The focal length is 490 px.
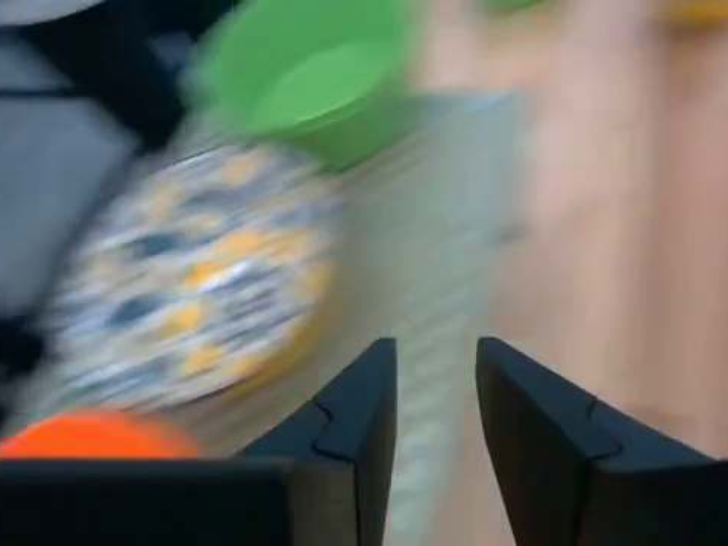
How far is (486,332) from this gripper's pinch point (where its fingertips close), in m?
0.251

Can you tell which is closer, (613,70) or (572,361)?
(572,361)

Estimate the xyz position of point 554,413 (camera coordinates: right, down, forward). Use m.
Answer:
(0.027, 0.020, 0.068)

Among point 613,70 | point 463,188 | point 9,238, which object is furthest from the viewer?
point 9,238

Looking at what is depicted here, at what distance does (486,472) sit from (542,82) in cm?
34.2

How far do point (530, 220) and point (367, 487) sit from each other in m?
0.344

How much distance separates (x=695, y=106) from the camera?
378 millimetres

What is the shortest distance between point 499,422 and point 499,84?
1.426ft

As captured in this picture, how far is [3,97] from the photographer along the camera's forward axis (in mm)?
2255

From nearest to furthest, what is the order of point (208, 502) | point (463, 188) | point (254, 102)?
point (208, 502) → point (463, 188) → point (254, 102)

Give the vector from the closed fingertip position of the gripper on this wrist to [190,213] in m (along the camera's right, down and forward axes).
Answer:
(-0.094, -0.047, 0.115)

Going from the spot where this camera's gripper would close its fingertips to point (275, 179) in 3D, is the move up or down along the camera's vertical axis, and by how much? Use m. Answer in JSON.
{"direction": "up", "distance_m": 0.062}

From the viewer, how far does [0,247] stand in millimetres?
1751

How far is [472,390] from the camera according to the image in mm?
332

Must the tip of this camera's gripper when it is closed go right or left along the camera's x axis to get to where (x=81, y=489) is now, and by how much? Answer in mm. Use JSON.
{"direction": "left", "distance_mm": 38}

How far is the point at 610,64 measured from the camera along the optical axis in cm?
42.5

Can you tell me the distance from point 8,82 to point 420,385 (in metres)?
2.731

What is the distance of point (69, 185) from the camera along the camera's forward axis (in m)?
1.800

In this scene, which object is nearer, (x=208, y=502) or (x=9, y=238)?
(x=208, y=502)

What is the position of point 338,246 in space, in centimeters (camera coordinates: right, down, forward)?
(-1.2, -1.4, 25.4)

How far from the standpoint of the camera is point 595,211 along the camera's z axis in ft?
1.194

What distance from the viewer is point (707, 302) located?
308 millimetres

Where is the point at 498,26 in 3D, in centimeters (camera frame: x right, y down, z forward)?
(13.8, -25.2, 49.5)

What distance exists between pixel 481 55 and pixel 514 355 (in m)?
0.461

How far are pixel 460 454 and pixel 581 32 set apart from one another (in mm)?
402

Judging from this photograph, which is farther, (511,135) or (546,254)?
(546,254)

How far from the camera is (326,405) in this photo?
0.074 metres
